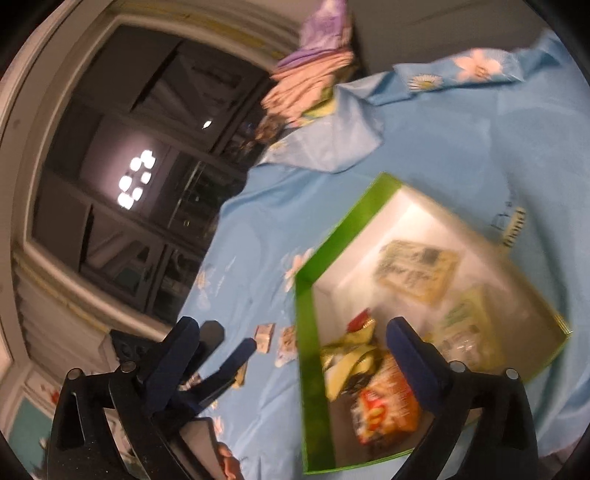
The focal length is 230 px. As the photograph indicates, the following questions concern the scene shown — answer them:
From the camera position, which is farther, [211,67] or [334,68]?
[211,67]

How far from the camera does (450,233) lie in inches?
8.35

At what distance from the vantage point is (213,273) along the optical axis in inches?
31.04

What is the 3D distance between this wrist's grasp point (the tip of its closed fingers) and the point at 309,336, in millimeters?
137

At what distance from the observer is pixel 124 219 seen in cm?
115.2

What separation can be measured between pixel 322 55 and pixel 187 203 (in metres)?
1.148

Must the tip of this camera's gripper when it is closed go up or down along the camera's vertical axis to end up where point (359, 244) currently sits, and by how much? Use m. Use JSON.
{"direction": "up", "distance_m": 0.044}

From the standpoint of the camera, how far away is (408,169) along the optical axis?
1.096 ft

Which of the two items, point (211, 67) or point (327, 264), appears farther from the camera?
point (211, 67)

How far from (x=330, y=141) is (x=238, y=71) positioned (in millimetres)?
1076

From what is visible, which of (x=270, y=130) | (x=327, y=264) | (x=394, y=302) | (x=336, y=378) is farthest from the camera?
(x=270, y=130)

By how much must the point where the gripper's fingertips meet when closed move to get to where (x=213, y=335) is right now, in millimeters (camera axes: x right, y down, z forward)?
(-54, 21, 10)

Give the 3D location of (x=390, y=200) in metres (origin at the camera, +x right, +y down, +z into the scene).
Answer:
(0.139, -0.069, 0.294)

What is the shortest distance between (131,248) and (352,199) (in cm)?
145.3

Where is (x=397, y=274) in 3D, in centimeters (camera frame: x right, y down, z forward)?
(12.6, 2.9, 24.9)

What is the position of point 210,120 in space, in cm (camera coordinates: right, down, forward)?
(-50.1, -79.1, 116.9)

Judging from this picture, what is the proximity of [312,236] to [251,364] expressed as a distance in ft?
1.145

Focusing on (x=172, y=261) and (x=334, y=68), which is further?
(x=172, y=261)

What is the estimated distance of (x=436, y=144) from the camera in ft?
0.933

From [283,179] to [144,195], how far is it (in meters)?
1.054

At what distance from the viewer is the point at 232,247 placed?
2.489 ft

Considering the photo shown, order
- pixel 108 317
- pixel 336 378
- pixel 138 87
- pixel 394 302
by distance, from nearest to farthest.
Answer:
1. pixel 336 378
2. pixel 394 302
3. pixel 138 87
4. pixel 108 317

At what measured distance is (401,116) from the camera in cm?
39.5

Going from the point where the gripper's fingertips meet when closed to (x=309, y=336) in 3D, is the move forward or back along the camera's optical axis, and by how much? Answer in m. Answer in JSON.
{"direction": "forward", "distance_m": 0.121}

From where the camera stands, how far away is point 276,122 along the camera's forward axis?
0.639 metres

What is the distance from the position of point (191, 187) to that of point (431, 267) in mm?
1367

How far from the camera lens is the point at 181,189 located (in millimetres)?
1253
